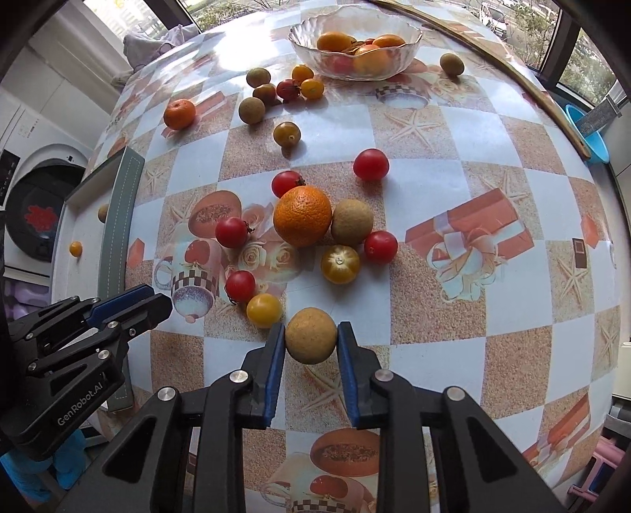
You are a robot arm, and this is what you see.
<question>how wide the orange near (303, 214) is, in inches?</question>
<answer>1.4 in</answer>
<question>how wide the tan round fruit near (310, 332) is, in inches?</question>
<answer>1.0 in</answer>
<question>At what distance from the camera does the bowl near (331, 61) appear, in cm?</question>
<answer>14.5 cm</answer>
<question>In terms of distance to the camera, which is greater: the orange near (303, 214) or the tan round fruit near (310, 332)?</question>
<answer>the orange</answer>
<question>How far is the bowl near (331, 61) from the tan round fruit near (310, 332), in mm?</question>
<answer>205 mm</answer>
